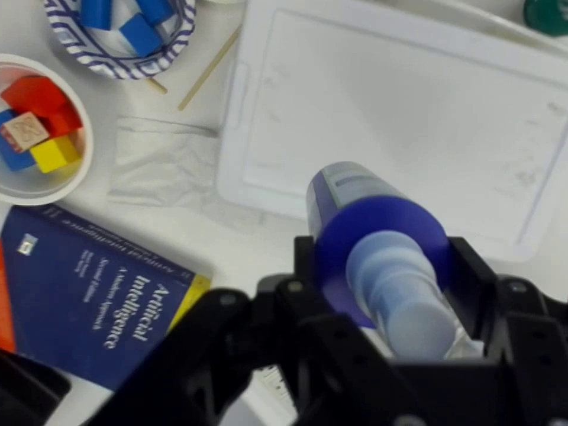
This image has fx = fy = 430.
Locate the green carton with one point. I'd need a view that shows the green carton, and this one doesn't.
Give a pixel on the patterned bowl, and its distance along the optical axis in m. (112, 67), 0.47 metres
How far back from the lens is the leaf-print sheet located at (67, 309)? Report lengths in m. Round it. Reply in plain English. The camera can't see the leaf-print sheet from here.
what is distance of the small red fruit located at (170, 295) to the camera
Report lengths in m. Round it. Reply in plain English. I can't tell, because I don't see any small red fruit.
